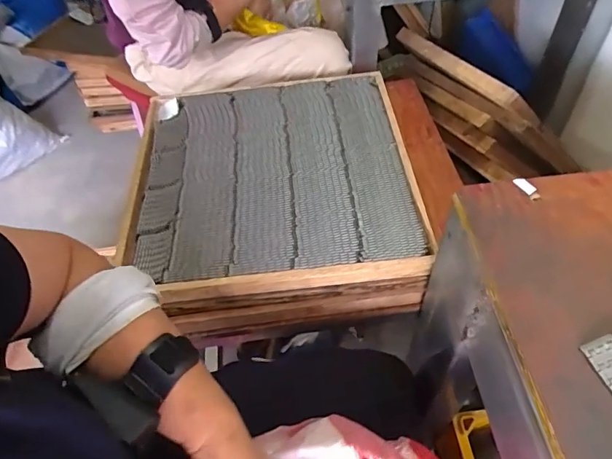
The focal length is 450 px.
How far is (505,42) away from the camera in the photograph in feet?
3.96

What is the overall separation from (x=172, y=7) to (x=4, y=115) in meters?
1.04

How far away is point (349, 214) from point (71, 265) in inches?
13.11

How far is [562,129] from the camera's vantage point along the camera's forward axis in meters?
1.03

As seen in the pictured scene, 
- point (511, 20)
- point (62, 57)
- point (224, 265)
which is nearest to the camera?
point (224, 265)

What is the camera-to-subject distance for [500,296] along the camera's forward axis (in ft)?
1.14

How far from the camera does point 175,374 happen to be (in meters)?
0.34

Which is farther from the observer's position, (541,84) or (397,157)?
(541,84)

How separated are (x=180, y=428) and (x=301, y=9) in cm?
98.2

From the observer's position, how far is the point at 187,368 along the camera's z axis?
1.144 feet

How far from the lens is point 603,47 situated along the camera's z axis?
895 millimetres

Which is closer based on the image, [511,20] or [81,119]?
[511,20]

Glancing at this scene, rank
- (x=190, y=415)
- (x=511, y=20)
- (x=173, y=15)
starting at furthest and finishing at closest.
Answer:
(x=511, y=20)
(x=173, y=15)
(x=190, y=415)

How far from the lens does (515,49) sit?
47.33 inches

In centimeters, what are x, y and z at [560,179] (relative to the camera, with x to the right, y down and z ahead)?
(23.0, -4.5, 40.8)

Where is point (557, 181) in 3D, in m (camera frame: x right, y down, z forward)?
(0.228, -0.044, 0.408)

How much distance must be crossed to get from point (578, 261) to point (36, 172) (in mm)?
1863

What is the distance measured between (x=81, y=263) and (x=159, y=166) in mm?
326

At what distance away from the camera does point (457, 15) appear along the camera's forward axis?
149.0 centimetres

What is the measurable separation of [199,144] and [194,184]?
90mm

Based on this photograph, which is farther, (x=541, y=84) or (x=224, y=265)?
(x=541, y=84)

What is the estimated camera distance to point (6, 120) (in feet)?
4.79

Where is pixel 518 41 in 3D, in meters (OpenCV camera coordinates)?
(0.541, -0.478, 1.151)
